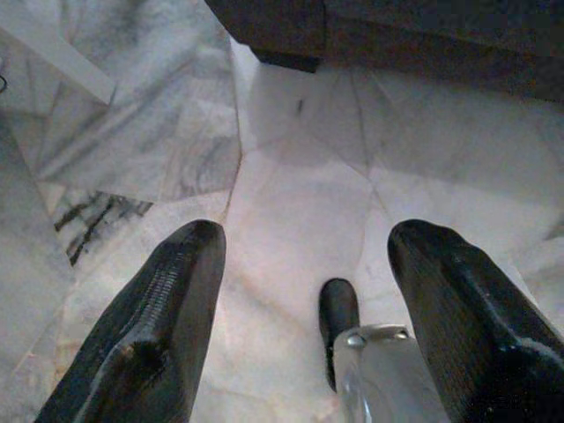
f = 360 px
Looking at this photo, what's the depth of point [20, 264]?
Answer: approx. 742 mm
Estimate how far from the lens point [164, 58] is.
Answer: approx. 788 mm
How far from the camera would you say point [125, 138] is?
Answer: approx. 765 mm
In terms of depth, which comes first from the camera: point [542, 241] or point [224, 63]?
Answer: point [542, 241]
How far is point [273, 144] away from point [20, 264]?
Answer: approx. 584 mm
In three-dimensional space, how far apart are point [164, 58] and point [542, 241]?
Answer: approx. 852 mm
